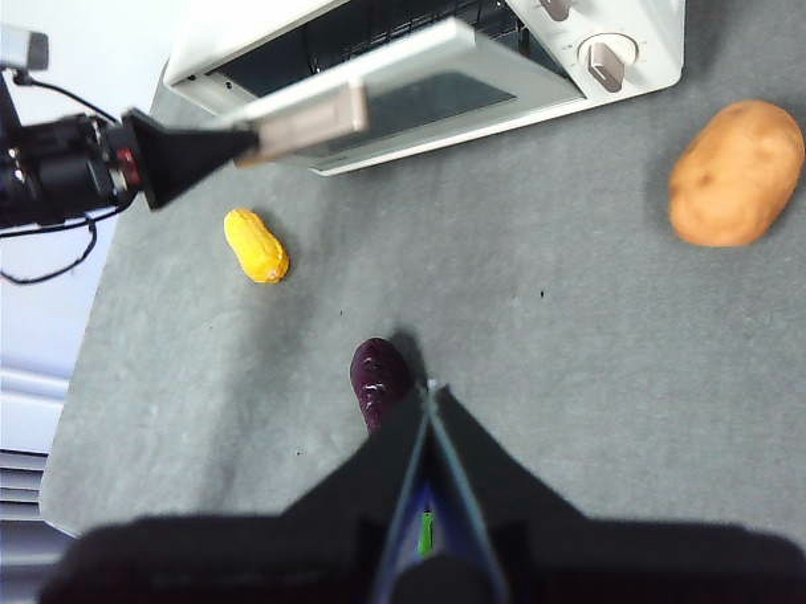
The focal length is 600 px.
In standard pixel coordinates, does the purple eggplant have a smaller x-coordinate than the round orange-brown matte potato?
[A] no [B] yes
[B]
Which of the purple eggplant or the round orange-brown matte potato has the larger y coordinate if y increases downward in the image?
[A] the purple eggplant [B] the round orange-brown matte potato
[A]
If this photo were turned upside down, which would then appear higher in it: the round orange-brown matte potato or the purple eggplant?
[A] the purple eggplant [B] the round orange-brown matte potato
[A]
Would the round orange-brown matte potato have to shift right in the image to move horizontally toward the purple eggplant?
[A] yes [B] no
[B]
